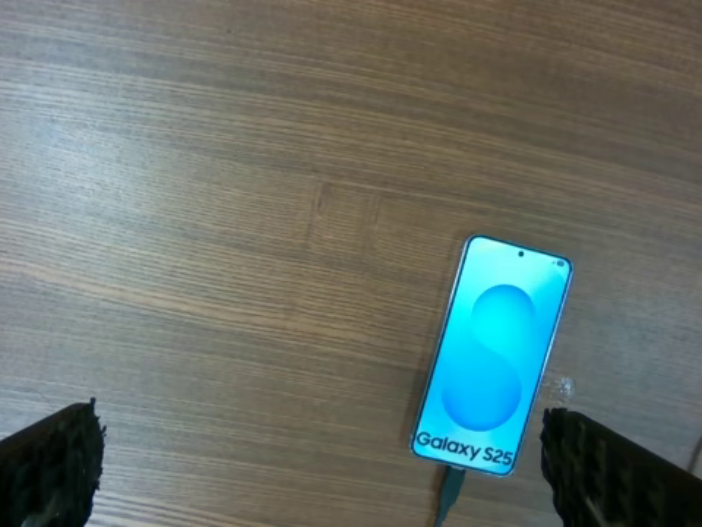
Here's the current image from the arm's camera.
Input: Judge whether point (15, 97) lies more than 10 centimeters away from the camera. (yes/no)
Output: yes
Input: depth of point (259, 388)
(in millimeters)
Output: 299
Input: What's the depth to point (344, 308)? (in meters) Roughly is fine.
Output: 0.30
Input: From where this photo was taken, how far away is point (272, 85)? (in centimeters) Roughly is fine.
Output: 29
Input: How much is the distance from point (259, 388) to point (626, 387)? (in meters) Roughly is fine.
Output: 0.24
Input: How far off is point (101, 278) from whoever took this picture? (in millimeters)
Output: 286
